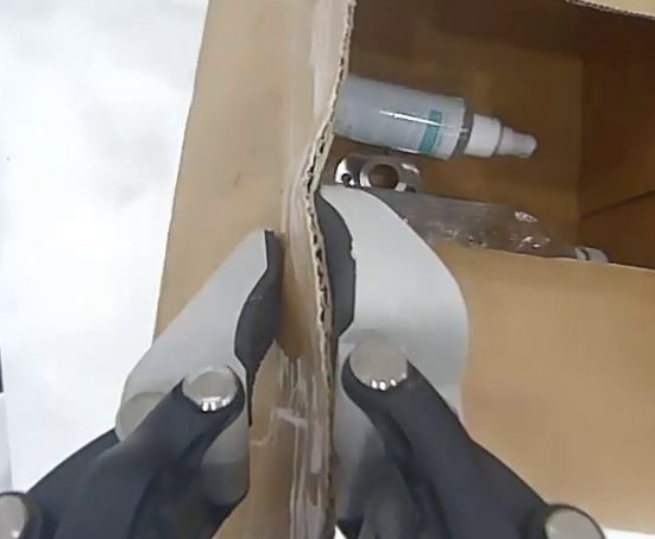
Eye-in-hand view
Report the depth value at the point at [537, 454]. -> Approximately 21.3 centimetres.
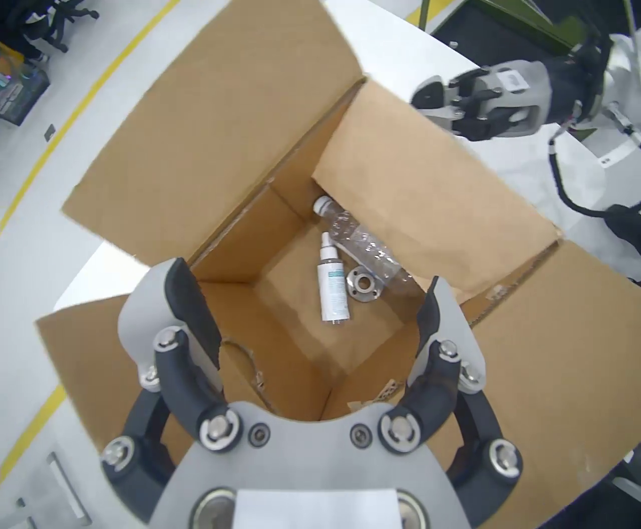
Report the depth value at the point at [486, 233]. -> Approximately 21.0 centimetres.
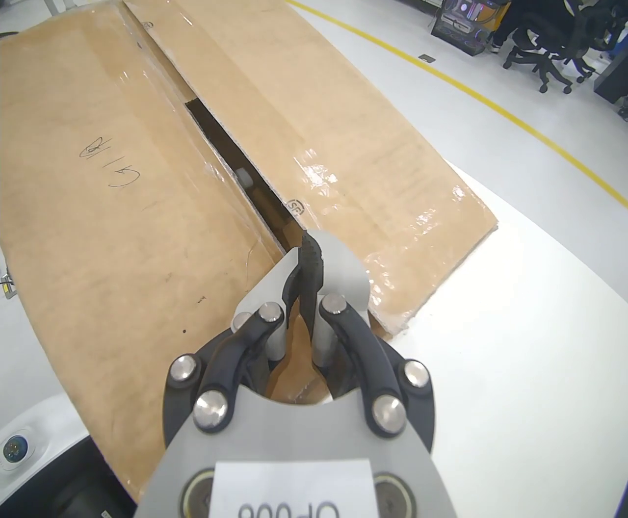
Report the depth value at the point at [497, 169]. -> Approximately 126.9 centimetres.
